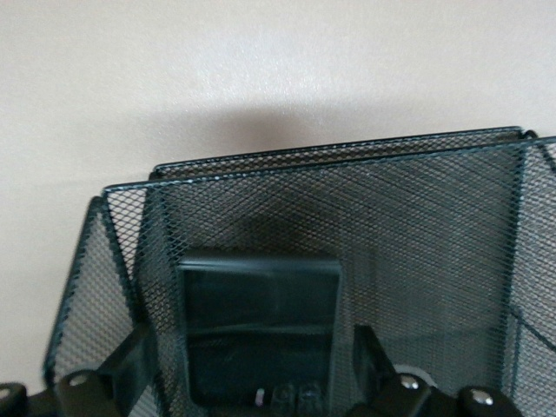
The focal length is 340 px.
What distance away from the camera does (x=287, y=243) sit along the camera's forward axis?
235 millimetres

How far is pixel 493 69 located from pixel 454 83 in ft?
0.083

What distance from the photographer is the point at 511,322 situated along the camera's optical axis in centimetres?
25.1

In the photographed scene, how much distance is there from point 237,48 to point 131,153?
0.094 meters

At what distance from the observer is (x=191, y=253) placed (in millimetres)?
165

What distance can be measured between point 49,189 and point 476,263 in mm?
302

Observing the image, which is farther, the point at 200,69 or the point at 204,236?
the point at 204,236

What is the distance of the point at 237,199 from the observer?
0.225 metres

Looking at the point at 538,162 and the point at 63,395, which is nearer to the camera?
the point at 63,395

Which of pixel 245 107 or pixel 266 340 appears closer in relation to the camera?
pixel 266 340

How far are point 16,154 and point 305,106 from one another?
7.35 inches

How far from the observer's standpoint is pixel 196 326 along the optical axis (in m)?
0.167

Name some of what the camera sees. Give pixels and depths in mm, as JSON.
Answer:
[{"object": "small black flip phone", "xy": [260, 321], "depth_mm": 165}]

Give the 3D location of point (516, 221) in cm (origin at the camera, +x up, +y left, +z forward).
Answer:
(-0.8, -16.6, 23.5)

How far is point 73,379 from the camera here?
104 millimetres

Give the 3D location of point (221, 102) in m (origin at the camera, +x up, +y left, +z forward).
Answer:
(0.067, 0.036, 0.210)

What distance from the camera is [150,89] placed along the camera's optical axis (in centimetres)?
20.6

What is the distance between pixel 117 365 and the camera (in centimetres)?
11.6
